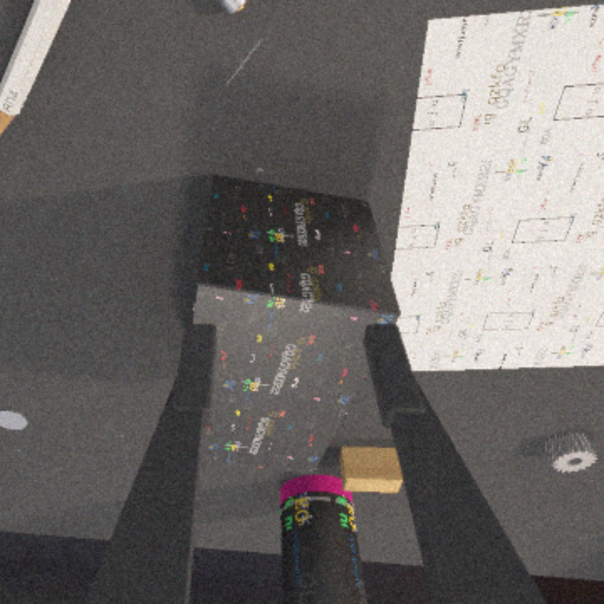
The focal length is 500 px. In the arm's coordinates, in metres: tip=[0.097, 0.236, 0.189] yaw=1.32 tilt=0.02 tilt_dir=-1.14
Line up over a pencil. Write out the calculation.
Pencil: at (26, 61)
Spot straight below the gripper: (279, 130)
Offset right in the picture: about -0.101 m
Offset up in the picture: about 0.032 m
Picture right, in the arm's axes = (cos(yaw), sin(yaw)) = (cos(1.32), sin(1.32)) = (0.248, 0.969)
Picture up, in the arm's axes = (-sin(yaw), cos(yaw)) = (-0.969, 0.248)
Move = offset right * picture right + offset up * picture up = -0.101 * (0.248, 0.969) + 0.032 * (-0.969, 0.248) = (-0.056, -0.090) m
Goal = tip + move = (0.097, 0.236) + (-0.056, -0.090) = (0.041, 0.146) m
Distance to move = sqrt((-0.056)^2 + (-0.090)^2) = 0.106 m
Lined up before moving (within 0.02 m)? 0.106 >= 0.02, so no
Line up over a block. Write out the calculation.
Block: at (369, 468)
Spot straight below the gripper: (279, 130)
Offset right in the picture: about 0.078 m
Offset up in the picture: about -0.257 m
Picture right, in the arm's axes = (cos(yaw), sin(yaw)) = (cos(1.32), sin(1.32)) = (0.248, 0.969)
Picture up, in the arm's axes = (-sin(yaw), cos(yaw)) = (-0.969, 0.248)
Move = offset right * picture right + offset up * picture up = 0.078 * (0.248, 0.969) + (-0.257) * (-0.969, 0.248) = (0.268, 0.012) m
Goal = tip + move = (0.097, 0.236) + (0.268, 0.012) = (0.365, 0.248) m
Distance to move = sqrt(0.268^2 + 0.012^2) = 0.268 m
Lined up before moving (within 0.02 m)? 0.268 >= 0.02, so no
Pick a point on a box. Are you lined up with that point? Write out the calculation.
Box: at (287, 317)
Spot straight below the gripper: (279, 130)
Offset right in the picture: about 0.002 m
Offset up in the picture: about -0.038 m
Picture right, in the arm's axes = (cos(yaw), sin(yaw)) = (cos(1.32), sin(1.32)) = (0.248, 0.969)
Picture up, in the arm's axes = (-sin(yaw), cos(yaw)) = (-0.969, 0.248)
Move = offset right * picture right + offset up * picture up = 0.002 * (0.248, 0.969) + (-0.038) * (-0.969, 0.248) = (0.037, -0.007) m
Goal = tip + move = (0.097, 0.236) + (0.037, -0.007) = (0.134, 0.229) m
Distance to move = sqrt(0.037^2 + (-0.007)^2) = 0.038 m
Lined up (within 0.02 m)? 0.038 >= 0.02, so no
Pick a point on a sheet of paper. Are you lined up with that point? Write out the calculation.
Sheet of paper: at (594, 188)
Spot straight below the gripper: (279, 130)
Offset right in the picture: about 0.150 m
Offset up in the picture: about -0.028 m
Picture right, in the arm's axes = (cos(yaw), sin(yaw)) = (cos(1.32), sin(1.32)) = (0.248, 0.969)
Picture up, in the arm's axes = (-sin(yaw), cos(yaw)) = (-0.969, 0.248)
Move = offset right * picture right + offset up * picture up = 0.150 * (0.248, 0.969) + (-0.028) * (-0.969, 0.248) = (0.064, 0.138) m
Goal = tip + move = (0.097, 0.236) + (0.064, 0.138) = (0.161, 0.374) m
Distance to move = sqrt(0.064^2 + 0.138^2) = 0.152 m
Lined up (within 0.02 m)? 0.152 >= 0.02, so no
